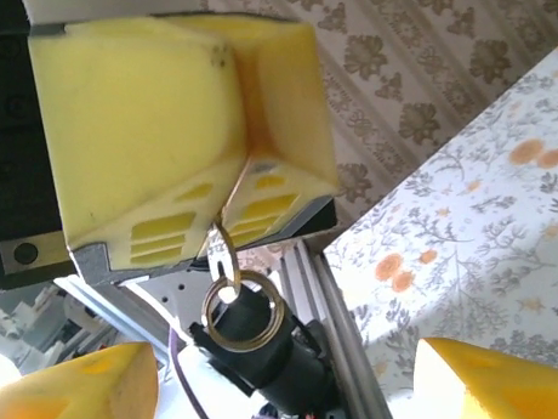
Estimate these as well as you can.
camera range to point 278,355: 44.3 cm
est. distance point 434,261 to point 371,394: 15.5 cm
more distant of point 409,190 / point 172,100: point 409,190
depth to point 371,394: 44.9 cm
